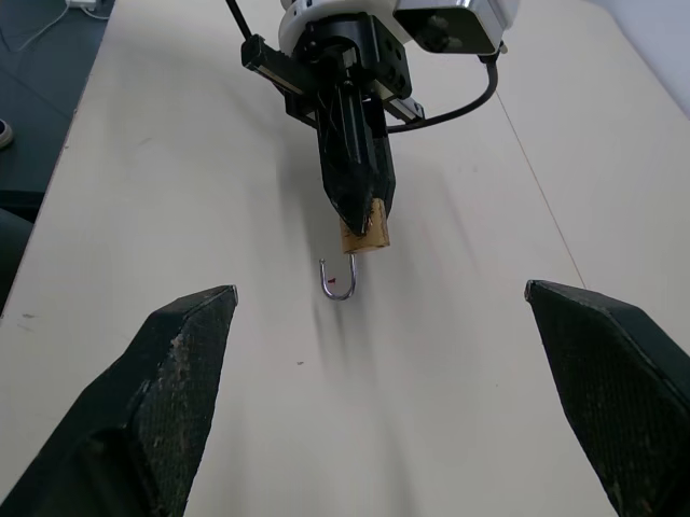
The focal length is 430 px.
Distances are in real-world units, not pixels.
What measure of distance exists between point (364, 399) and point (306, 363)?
0.036 m

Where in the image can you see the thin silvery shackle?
(339, 281)

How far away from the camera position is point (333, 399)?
0.220 metres

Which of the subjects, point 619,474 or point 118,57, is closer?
point 619,474

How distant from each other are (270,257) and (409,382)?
0.108 meters

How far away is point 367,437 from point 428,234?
0.153 m

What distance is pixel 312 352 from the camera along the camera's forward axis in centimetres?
23.1

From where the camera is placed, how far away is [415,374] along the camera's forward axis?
0.800 feet

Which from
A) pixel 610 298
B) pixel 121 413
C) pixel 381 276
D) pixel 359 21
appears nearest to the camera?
pixel 121 413

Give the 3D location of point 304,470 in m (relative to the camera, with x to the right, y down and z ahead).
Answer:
(-0.016, 0.099, 0.197)

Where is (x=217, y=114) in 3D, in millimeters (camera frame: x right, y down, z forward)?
(-87, -102, 299)

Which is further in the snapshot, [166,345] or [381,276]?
[381,276]

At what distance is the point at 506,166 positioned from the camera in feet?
1.268

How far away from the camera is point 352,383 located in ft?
0.748

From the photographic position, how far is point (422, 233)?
308 millimetres

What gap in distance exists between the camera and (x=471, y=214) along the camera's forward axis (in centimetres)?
33.7

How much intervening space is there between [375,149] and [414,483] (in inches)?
6.64

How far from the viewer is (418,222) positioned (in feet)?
1.023
